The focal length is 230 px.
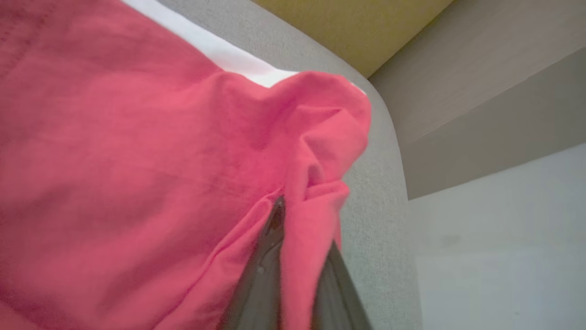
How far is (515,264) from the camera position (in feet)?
1.390

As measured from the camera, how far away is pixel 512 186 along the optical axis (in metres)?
0.453

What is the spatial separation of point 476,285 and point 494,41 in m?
0.466

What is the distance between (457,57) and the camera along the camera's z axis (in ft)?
1.100

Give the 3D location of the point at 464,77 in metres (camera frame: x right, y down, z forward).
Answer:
(0.250, -0.155, 0.320)

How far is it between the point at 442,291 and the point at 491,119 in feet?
1.342

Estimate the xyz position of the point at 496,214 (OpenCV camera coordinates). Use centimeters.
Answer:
(43.4, 6.7, 46.9)

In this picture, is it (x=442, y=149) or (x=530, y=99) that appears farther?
(x=442, y=149)

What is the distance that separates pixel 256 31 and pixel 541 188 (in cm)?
57.3

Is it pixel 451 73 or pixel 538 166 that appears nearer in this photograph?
pixel 451 73

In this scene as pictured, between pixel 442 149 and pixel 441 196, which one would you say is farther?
pixel 441 196

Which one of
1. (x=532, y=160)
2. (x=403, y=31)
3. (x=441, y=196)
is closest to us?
(x=403, y=31)

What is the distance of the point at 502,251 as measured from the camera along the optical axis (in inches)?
17.58

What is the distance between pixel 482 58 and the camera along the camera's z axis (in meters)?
0.303

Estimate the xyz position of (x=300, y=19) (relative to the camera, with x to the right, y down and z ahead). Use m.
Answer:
(0.012, -0.269, 0.364)

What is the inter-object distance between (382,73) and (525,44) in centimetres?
23.5

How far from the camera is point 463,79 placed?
0.322m

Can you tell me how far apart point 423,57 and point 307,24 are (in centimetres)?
20.8

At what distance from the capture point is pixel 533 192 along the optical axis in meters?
0.422

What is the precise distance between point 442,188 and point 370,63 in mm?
352

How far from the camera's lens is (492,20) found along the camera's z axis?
0.298m

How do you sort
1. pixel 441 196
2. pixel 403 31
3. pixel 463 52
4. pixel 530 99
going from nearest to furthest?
pixel 530 99 → pixel 463 52 → pixel 403 31 → pixel 441 196

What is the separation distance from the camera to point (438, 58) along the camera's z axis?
0.362 metres
